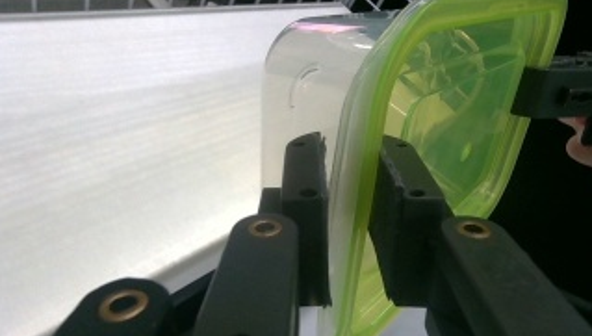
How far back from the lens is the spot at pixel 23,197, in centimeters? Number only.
34.0

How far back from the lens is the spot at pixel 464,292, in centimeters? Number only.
6.3

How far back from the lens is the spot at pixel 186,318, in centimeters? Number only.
6.9

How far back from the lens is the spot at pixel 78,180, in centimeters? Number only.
36.8

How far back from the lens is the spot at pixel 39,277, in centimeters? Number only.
30.8

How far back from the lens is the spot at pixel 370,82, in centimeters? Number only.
9.6

